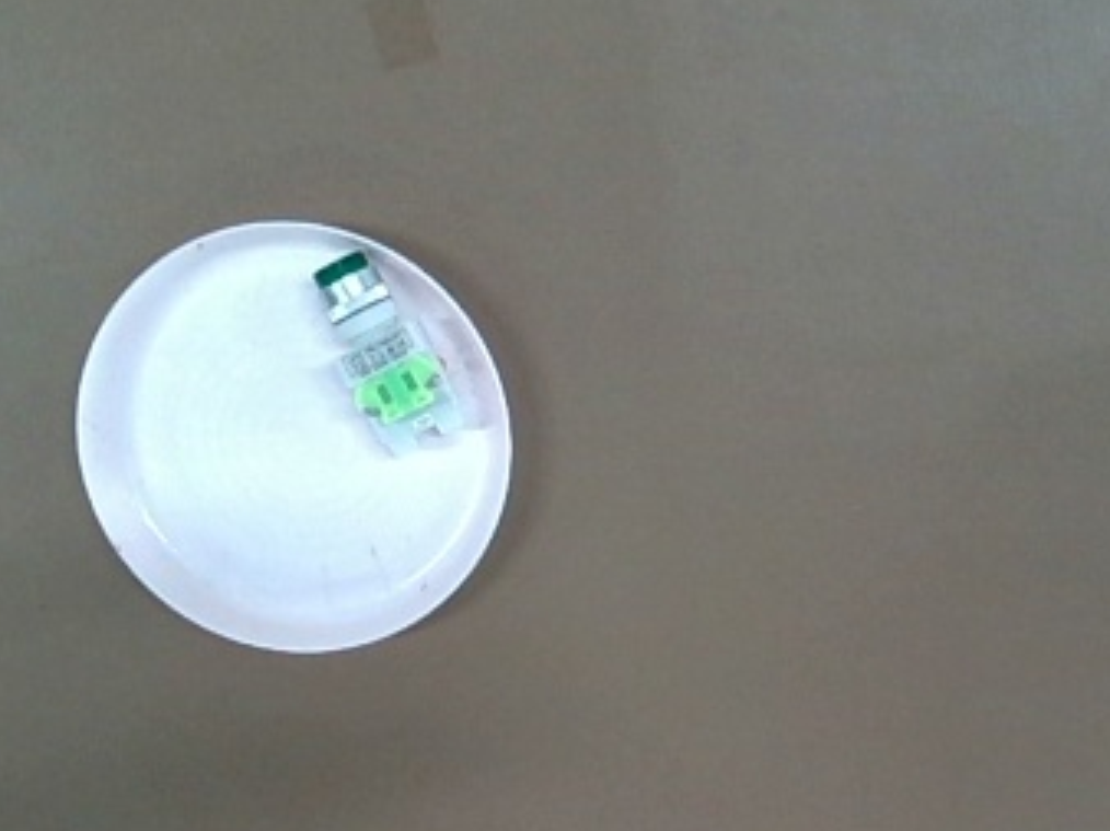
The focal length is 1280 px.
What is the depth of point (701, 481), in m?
0.564
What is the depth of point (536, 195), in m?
0.534
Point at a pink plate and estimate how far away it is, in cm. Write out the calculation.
Position in the image: (241, 471)
Endpoints: (137, 280), (452, 595)
Span in pixels = sqrt((452 - 137)^2 + (595 - 280)^2) = 445 px
Real span ≈ 18.7 cm
Distance from the camera = focal length * real span / span in pixels = 1280 * 18.7 / 445 = 53.8 cm
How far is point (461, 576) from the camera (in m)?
0.558
